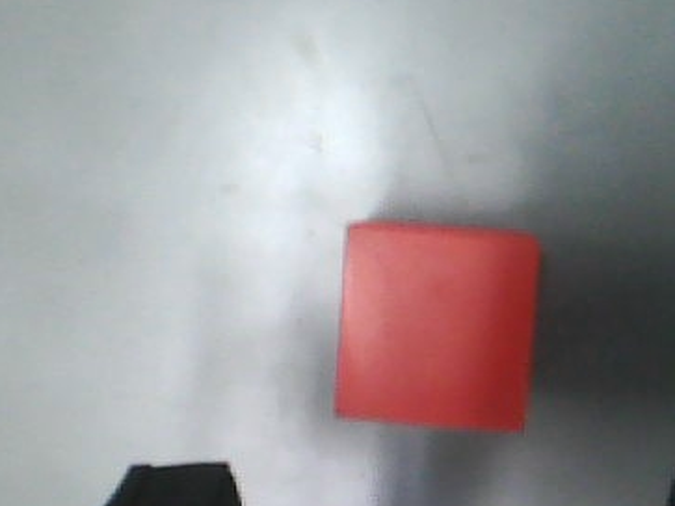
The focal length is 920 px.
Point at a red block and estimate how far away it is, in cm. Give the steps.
Location: (441, 298)
Edge pixels: (429, 424), (444, 227)
Apparent size = √((444 − 429)² + (424 − 227)²) = 198 px
Actual size ≈ 3.6 cm
Distance from the camera = focal length × actual size ÷ apparent size = 920 × 3.6 ÷ 198 = 16.7 cm
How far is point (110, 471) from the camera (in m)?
0.218
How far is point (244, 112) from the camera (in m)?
0.207
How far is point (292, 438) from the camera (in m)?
0.216
